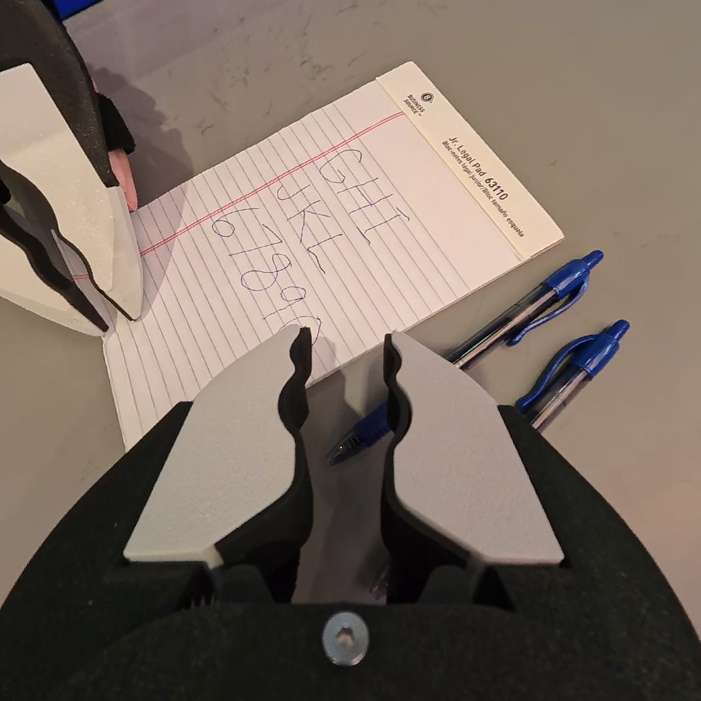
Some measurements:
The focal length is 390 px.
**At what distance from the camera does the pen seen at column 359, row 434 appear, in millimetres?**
153 mm

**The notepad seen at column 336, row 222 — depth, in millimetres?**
191 mm

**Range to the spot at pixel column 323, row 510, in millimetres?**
153 mm

